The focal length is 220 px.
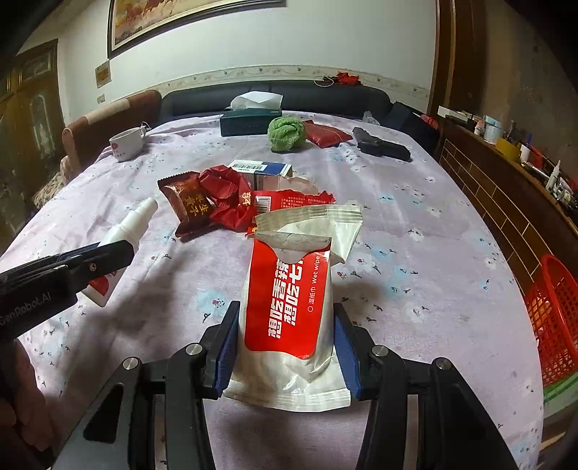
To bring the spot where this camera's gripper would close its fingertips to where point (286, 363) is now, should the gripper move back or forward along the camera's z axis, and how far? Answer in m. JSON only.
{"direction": "back", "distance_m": 0.033}

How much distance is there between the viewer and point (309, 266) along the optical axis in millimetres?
106

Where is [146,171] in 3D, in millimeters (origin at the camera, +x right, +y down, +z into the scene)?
(-257, -145, 337)

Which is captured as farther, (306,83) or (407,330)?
(306,83)

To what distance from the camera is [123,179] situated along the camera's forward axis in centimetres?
31.4

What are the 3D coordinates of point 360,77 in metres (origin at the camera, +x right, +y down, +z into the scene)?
(0.555, -1.261, 1.199)

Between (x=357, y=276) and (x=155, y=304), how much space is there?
0.169m

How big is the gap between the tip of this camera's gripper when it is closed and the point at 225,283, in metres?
0.065

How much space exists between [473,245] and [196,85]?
2.086 m

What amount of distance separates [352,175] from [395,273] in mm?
184

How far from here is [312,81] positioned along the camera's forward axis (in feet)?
3.965

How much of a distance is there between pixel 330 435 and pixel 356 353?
2.78 inches

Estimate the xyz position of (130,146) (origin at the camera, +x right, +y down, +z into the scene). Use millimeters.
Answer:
(-362, -241, 385)

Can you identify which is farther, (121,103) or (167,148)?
(121,103)

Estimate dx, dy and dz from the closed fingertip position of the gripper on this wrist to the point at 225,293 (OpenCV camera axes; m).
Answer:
(-0.047, -0.003, 0.036)

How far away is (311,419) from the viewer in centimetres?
10.2

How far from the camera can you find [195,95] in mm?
1302

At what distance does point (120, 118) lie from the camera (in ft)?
3.699

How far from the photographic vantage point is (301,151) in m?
0.378

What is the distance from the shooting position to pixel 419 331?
0.459ft

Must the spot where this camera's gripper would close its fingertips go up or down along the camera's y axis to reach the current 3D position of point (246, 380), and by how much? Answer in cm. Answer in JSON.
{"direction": "down", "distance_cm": 2.8}

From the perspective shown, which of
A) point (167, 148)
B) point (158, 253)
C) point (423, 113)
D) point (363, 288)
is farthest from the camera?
point (423, 113)

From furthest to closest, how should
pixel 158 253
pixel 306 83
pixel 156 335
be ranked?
pixel 306 83
pixel 158 253
pixel 156 335

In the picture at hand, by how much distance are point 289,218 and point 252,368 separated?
8.3 centimetres

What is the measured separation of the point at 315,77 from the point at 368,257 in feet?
5.514

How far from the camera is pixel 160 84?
1.381m
